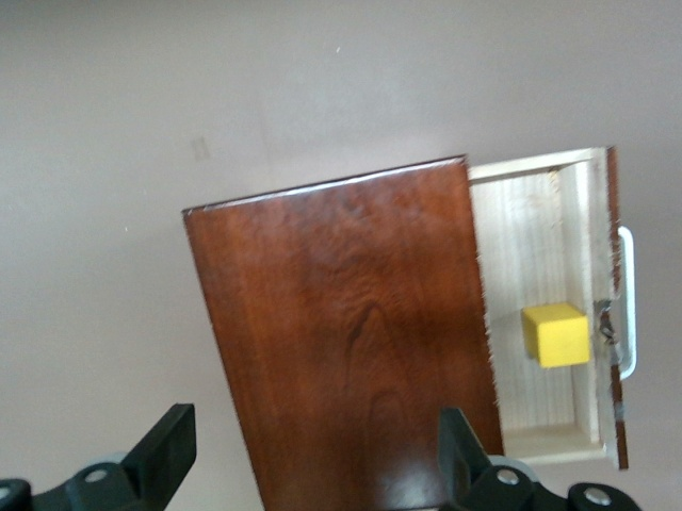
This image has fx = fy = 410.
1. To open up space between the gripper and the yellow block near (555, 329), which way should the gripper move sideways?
left
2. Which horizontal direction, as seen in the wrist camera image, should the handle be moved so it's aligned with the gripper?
left
